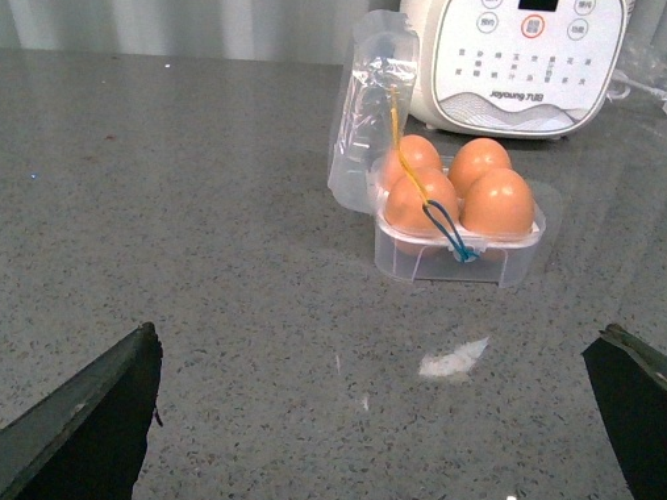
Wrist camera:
What distance separates the spot at pixel (287,107) from the camera, in centimeters? Approx. 58.0 cm
Say which is nearer to the lens: the spot at pixel (125,333) or the spot at pixel (440,70). The spot at pixel (125,333)
How far does the camera sit from the spot at pixel (474,205), in centimeters? Approx. 31.0 cm
